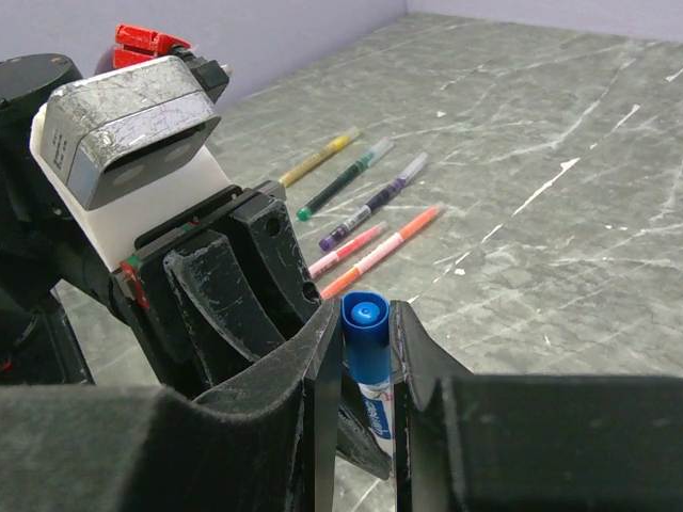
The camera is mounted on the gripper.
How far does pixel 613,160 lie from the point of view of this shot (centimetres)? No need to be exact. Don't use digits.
thirty-nine centimetres

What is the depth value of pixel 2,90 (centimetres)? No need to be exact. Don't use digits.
nineteen centimetres

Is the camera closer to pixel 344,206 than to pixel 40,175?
nope

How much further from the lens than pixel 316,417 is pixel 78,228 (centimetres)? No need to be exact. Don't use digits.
fifteen centimetres

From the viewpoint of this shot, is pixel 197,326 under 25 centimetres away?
yep

